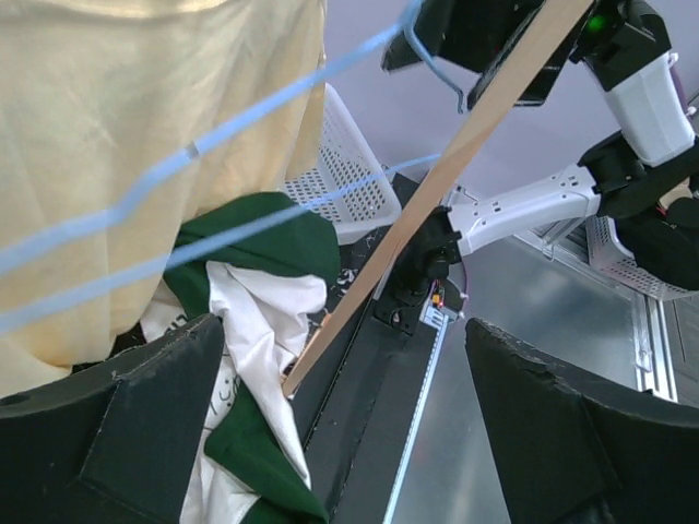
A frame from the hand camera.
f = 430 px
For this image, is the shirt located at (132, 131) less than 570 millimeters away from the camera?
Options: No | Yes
Yes
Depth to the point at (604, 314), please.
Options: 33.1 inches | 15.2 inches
33.1 inches
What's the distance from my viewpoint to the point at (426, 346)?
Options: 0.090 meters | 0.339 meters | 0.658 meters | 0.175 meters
0.658 meters
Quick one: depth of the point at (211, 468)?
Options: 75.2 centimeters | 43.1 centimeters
43.1 centimeters
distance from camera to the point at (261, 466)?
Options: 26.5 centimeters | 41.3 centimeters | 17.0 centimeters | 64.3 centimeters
41.3 centimeters
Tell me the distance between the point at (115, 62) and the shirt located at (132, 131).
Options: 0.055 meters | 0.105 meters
0.055 meters
